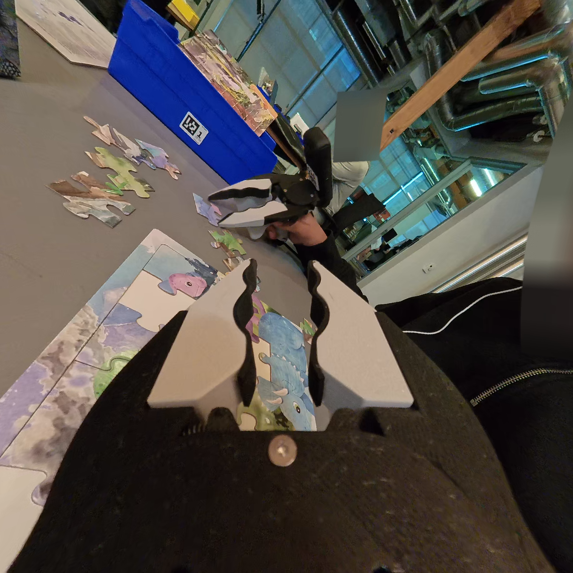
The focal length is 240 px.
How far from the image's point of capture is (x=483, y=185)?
3.559 metres

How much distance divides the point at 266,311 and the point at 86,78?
1.249 ft

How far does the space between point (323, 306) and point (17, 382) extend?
13.9cm

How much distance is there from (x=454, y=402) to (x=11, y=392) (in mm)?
168

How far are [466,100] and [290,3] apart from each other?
13.820ft

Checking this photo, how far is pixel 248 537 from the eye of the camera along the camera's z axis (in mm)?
40

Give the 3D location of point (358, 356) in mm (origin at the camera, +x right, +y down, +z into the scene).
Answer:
(23, 22, 76)

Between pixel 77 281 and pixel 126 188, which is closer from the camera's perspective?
pixel 77 281

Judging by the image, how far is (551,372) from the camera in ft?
0.781

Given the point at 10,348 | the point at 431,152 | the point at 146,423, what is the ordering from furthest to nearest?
the point at 431,152 → the point at 10,348 → the point at 146,423

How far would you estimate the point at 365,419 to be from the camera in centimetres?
6.4

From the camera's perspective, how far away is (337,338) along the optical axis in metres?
0.083

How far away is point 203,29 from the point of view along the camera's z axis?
471.0 cm

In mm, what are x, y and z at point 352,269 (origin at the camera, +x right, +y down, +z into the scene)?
(138, -35, 502)

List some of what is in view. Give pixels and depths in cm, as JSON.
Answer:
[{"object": "desk", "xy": [46, 248], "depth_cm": 15.0}, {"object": "puzzle board", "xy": [93, 313], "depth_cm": 14.7}, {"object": "blue bin", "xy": [173, 80], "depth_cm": 37.2}]

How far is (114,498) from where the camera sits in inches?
1.71

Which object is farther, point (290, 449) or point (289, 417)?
point (289, 417)

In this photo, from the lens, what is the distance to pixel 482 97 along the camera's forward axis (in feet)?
9.010
